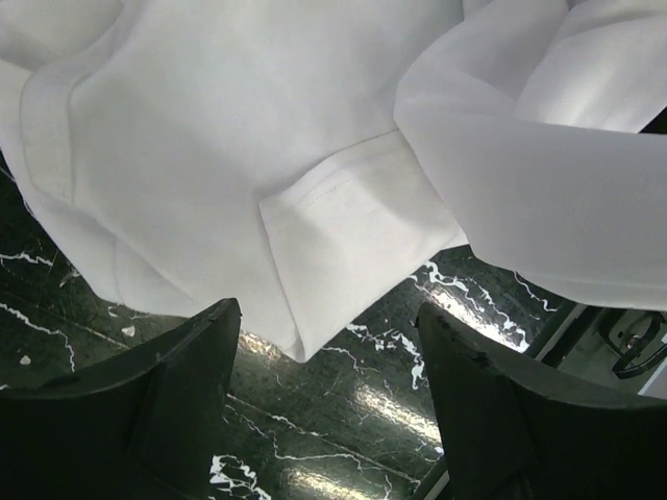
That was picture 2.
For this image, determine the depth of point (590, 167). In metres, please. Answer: about 0.121 metres
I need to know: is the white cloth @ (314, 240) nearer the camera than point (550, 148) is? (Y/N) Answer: N
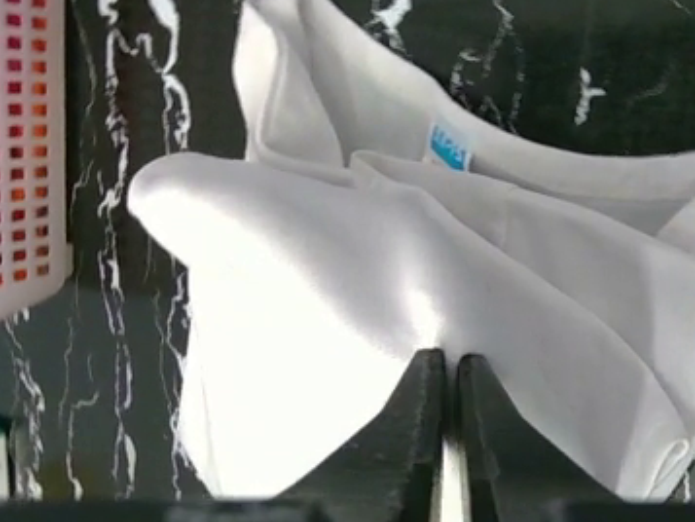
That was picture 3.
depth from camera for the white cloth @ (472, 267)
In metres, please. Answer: about 0.157 metres
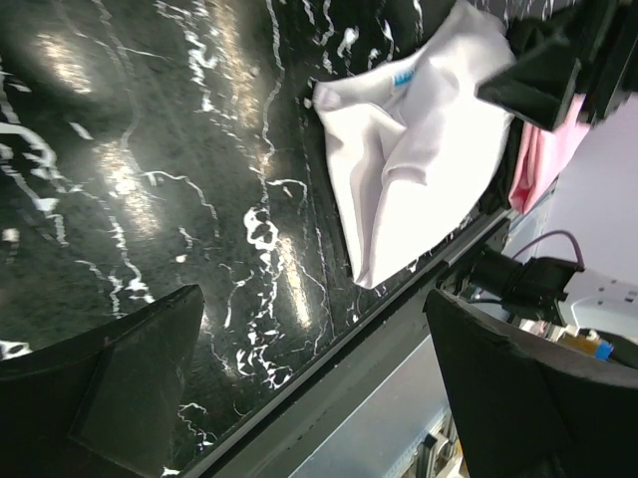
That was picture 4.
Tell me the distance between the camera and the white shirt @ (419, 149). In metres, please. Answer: about 0.282 metres
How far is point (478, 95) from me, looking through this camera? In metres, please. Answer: about 0.324 metres
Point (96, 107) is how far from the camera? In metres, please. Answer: about 0.186 metres
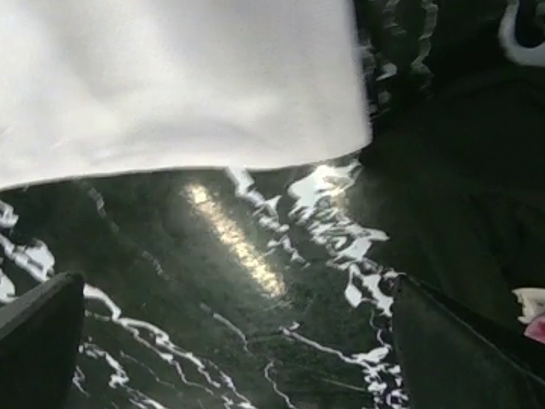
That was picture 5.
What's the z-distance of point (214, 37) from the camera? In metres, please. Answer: about 0.159 metres
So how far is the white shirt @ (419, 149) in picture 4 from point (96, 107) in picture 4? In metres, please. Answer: about 0.204 metres
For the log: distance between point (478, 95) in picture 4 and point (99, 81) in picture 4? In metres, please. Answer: about 0.281 metres
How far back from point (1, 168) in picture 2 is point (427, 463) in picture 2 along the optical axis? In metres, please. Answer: about 0.149 metres
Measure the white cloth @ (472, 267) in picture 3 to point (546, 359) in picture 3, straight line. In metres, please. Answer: about 0.026 metres
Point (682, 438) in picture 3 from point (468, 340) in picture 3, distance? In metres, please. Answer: about 0.081 metres
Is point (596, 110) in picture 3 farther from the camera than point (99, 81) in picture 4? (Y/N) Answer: Y
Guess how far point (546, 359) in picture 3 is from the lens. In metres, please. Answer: about 0.159 metres
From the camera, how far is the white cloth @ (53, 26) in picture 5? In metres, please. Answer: about 0.162 metres
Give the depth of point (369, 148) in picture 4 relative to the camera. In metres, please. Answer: about 0.299 metres
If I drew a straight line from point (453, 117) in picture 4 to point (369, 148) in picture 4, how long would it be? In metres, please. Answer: about 0.071 metres
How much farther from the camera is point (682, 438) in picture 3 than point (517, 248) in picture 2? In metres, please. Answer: 0.035 metres
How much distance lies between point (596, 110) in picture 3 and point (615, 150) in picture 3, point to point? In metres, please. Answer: about 0.014 metres
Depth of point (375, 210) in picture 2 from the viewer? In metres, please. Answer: about 0.234 metres
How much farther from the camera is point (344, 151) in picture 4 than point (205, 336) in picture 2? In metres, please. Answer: 0.181 metres
